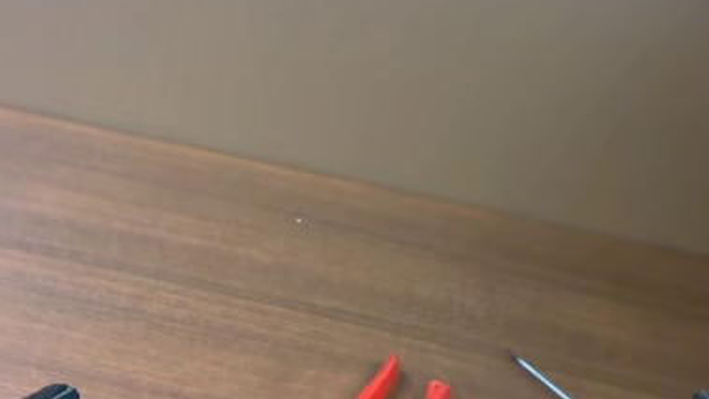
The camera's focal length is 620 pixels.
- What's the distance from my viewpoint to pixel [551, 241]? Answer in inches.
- Measured from the camera, pixel [551, 241] is 23.7 in away.
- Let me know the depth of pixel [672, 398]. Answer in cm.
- From where the picture was taken, pixel [672, 398] is about 41.5 cm away.
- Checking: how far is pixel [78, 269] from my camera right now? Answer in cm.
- The depth of pixel [78, 269] is 42.1 cm.
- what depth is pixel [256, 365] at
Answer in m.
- Pixel [256, 365] appears at a camera distance of 0.370 m.
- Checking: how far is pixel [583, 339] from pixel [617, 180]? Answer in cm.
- Measured point to point, pixel [583, 339] and pixel [617, 180] are 22.6 cm apart.
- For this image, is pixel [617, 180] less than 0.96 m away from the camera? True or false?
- true
